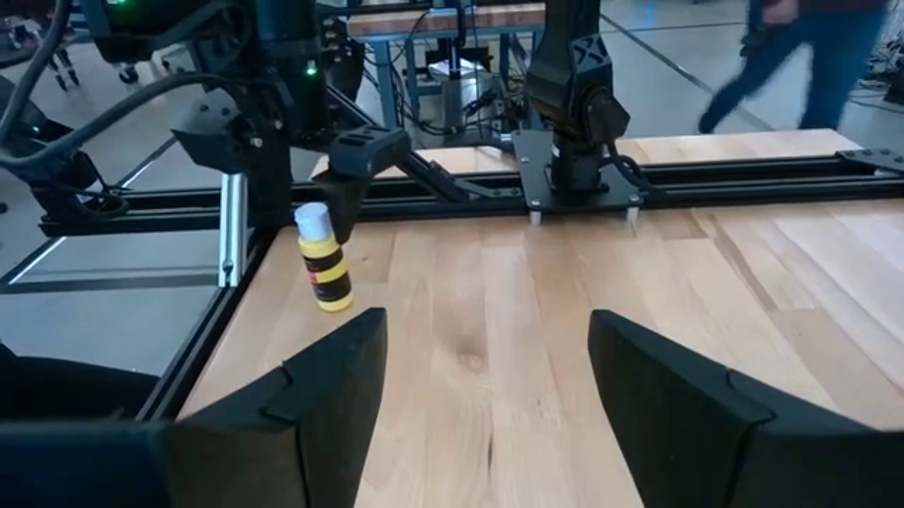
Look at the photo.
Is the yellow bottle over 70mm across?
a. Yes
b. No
b
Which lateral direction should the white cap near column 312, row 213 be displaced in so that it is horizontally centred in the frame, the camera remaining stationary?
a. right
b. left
a
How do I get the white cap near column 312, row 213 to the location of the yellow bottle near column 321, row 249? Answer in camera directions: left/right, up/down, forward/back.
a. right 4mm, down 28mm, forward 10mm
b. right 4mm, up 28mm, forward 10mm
a
